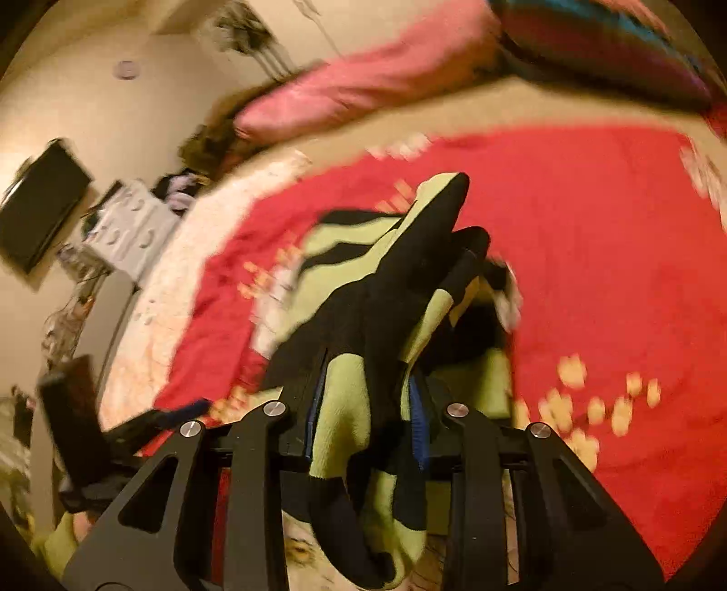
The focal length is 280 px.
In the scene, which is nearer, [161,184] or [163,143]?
[161,184]

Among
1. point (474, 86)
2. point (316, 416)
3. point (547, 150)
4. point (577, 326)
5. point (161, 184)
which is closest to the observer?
point (316, 416)

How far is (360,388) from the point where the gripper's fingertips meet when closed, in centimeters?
3.3

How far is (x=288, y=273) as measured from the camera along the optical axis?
1.230ft

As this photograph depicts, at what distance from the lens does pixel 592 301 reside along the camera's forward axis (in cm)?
17.2

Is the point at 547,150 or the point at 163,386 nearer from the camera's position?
the point at 547,150

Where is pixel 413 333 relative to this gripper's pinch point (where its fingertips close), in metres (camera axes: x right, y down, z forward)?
(0.020, -0.018, -0.012)

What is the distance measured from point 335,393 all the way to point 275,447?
31mm

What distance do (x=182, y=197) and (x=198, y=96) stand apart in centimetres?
155.2

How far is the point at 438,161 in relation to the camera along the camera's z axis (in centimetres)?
34.7

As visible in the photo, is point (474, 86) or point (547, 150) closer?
point (547, 150)

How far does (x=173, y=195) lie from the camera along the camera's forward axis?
1.46m

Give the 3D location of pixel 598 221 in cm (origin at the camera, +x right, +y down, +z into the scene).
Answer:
(23.3, -6.8, 19.7)

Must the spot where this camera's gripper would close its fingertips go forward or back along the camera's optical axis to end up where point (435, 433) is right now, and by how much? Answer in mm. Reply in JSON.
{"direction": "back", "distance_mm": 59}

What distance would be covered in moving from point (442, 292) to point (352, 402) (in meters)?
0.06

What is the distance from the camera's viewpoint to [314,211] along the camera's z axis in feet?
1.36

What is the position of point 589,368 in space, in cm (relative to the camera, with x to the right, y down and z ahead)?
(16.6, 5.7, 14.9)

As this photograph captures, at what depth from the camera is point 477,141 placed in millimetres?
333

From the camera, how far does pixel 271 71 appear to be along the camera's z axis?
7.634 feet

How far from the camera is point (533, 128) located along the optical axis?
307mm

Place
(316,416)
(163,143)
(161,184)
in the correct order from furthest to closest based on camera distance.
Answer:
(163,143) → (161,184) → (316,416)

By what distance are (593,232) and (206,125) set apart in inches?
46.17

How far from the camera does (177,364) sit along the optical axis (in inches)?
15.11

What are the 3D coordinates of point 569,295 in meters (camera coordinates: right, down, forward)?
(0.170, 0.004, 0.186)

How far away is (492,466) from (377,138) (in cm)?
58.4

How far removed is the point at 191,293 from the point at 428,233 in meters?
0.55

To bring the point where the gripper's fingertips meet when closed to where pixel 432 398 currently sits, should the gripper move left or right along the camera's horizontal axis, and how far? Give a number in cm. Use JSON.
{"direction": "right", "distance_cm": 2.2}
